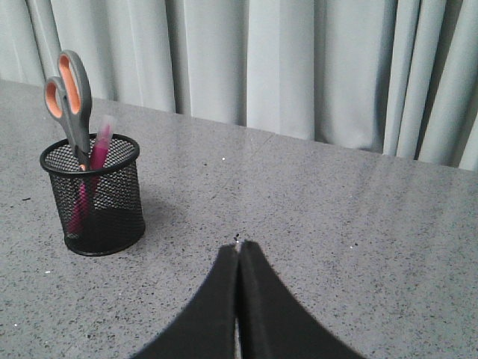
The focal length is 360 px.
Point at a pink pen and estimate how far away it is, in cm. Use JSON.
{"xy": [105, 134], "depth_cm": 37.4}
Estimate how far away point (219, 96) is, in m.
0.69
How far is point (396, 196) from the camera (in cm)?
48.3
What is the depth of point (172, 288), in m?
0.33
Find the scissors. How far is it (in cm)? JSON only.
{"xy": [69, 91], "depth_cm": 36.1}
